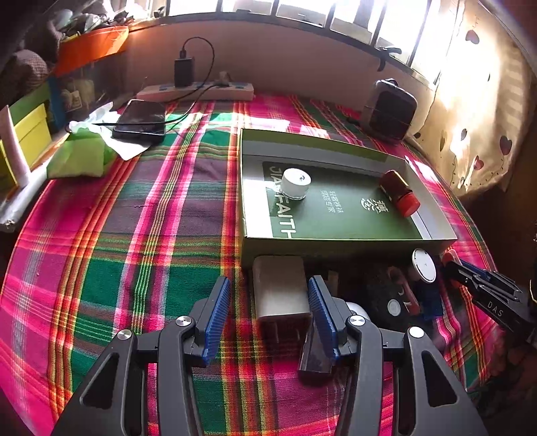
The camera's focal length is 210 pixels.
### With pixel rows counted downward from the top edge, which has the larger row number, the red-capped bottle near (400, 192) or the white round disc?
the white round disc

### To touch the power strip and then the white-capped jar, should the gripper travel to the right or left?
right

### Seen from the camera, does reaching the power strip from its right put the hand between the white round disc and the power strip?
yes

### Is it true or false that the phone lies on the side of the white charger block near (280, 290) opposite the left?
false

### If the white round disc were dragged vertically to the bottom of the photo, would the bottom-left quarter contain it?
no

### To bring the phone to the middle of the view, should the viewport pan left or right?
left

